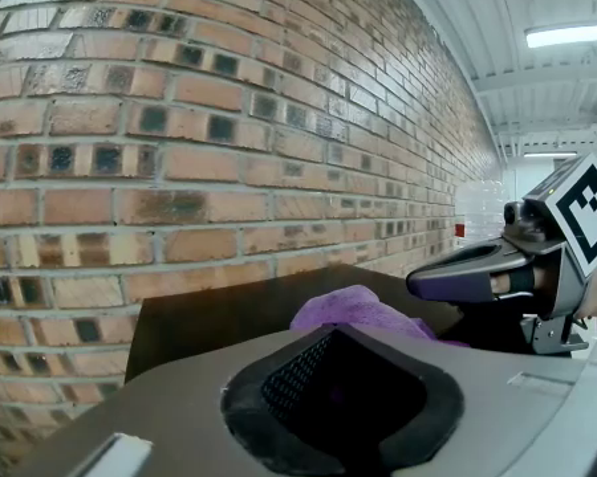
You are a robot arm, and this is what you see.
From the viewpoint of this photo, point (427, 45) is 66.2 cm away.
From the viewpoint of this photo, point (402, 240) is 63.3 cm away.
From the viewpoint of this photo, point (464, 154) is 105.4 cm away.
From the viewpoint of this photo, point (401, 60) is 53.2 cm away.
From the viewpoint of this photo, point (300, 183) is 38.8 cm away.
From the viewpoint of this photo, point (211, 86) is 26.7 cm away.
